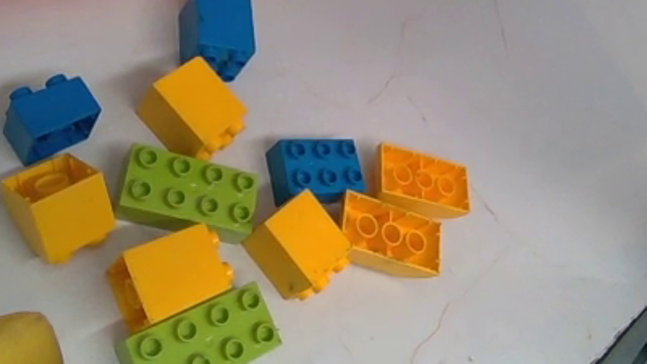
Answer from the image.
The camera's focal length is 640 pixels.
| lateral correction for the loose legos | Left. |
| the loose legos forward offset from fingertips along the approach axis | 181 mm. |
